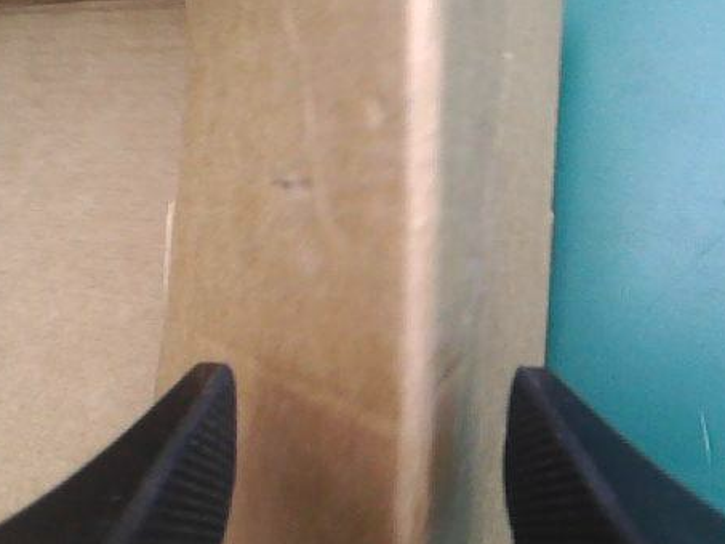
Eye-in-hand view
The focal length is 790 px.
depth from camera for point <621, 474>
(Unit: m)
The distance from the camera to point <621, 474> is 0.090 meters.

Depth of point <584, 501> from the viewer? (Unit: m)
Along the camera's viewing axis, point <584, 501> is 0.088 meters out.

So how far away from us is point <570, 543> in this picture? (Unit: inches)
The camera is separated from point <570, 543> by 3.7 inches.

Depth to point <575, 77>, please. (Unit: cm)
The depth of point <575, 77> is 20.7 centimeters.

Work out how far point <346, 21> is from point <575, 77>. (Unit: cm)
The vector from point <346, 21> to point <575, 77> has a length of 10.2 centimeters.

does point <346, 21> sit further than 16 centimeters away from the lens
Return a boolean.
False

